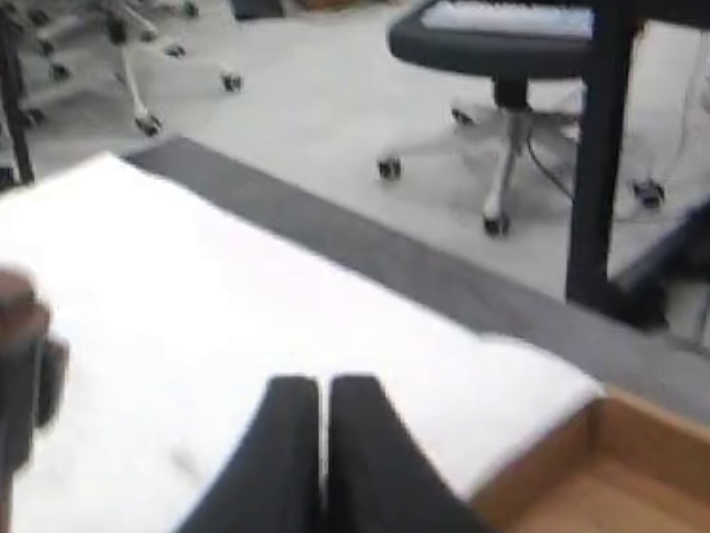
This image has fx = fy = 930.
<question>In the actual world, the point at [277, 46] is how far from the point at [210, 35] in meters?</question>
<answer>0.30 m</answer>
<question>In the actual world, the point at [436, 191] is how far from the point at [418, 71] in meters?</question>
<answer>0.79 m</answer>
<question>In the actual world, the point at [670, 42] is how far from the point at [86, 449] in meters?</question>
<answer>2.90 m</answer>
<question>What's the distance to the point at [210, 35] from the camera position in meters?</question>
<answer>3.30 m</answer>
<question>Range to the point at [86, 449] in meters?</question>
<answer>0.52 m</answer>
